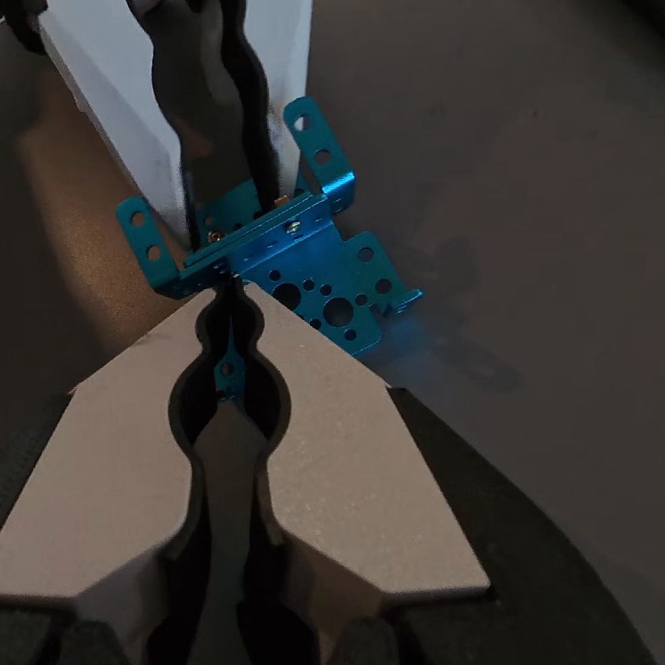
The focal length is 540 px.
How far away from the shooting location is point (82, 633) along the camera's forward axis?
55 mm

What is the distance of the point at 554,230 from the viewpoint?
0.512 feet

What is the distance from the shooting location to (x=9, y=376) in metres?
0.170

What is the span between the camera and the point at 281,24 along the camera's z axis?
14.2 cm

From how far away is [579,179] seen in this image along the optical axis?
0.160 metres

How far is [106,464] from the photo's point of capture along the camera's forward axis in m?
0.077

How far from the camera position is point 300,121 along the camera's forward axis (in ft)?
0.452

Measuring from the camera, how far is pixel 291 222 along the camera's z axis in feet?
0.449

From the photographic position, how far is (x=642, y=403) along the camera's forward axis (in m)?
0.137
